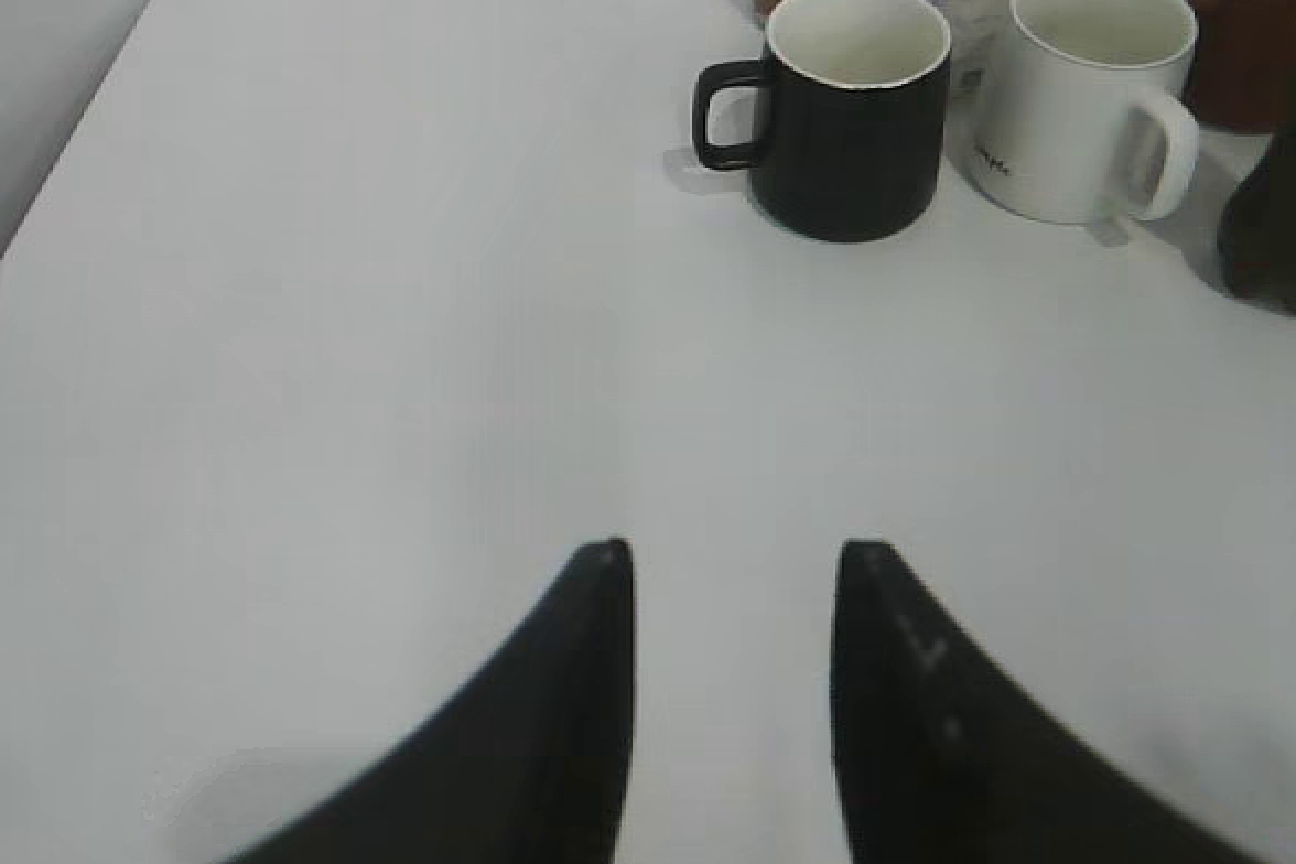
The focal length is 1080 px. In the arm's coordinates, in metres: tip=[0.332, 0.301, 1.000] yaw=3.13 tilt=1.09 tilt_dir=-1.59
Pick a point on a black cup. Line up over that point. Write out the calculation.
Black cup: pixel (849, 113)
Spot straight below the gripper: below the picture
Error right in the picture ≈ 0.057 m
Error up in the picture ≈ 0.300 m
Picture right, in the arm's axes = (cos(yaw), sin(yaw)) = (cos(3.13), sin(3.13)) = (-1.000, 0.012)
Picture up, in the arm's axes = (-sin(yaw), cos(yaw)) = (-0.012, -1.000)
Move = error right · picture right + error up · picture up = 0.057 · (-1.000, 0.012) + 0.300 · (-0.012, -1.000) = (-0.061, -0.299) m
Target = tip + move = (0.332, 0.301) + (-0.061, -0.299) = (0.271, 0.002) m
Length of the move = √((-0.061)² + (-0.299)²) = 0.305 m
Lined up before the move (within 0.02 m)? 0.305 ≥ 0.02, so no
